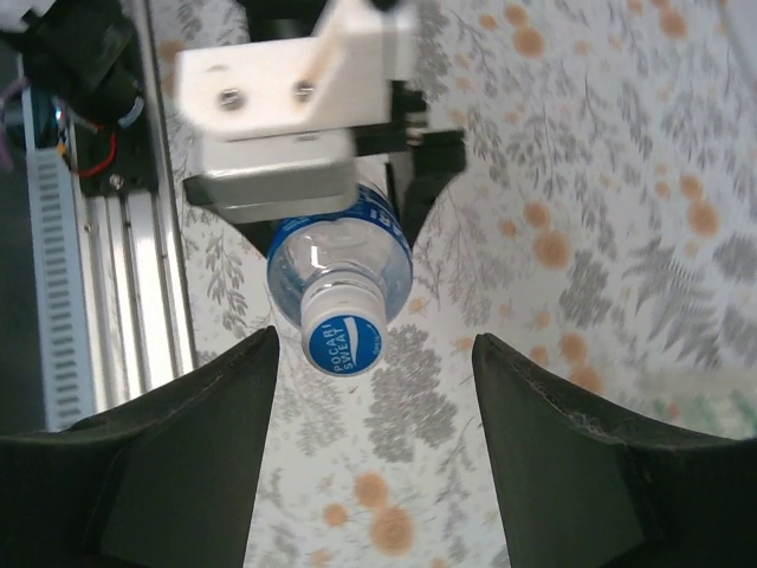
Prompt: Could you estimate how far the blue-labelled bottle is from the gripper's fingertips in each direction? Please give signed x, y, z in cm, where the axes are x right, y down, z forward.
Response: (-1.4, -2.5, 2.7)

